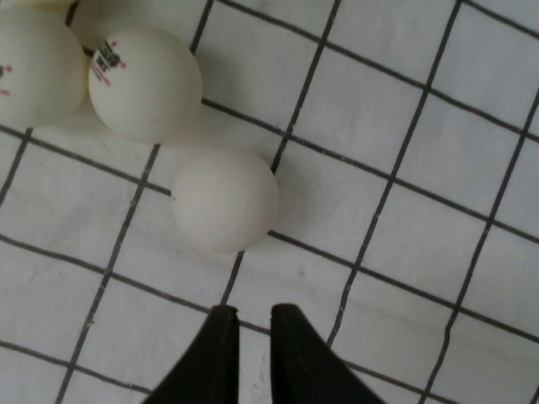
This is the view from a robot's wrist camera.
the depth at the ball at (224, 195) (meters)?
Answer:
0.179 m
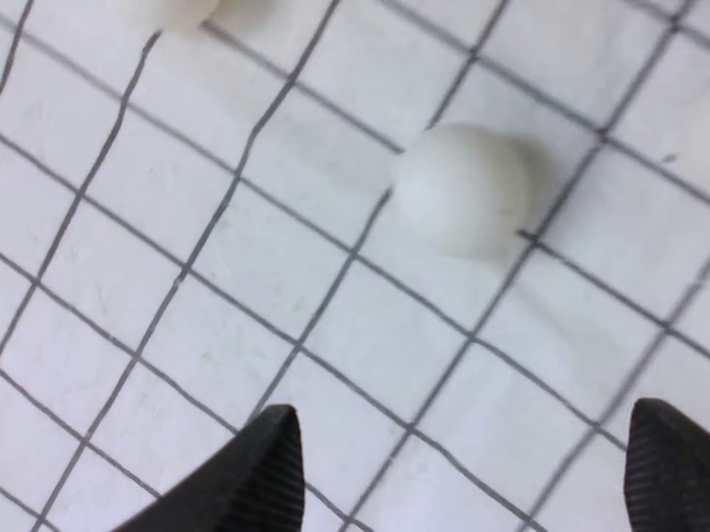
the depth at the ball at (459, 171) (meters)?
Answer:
0.198 m
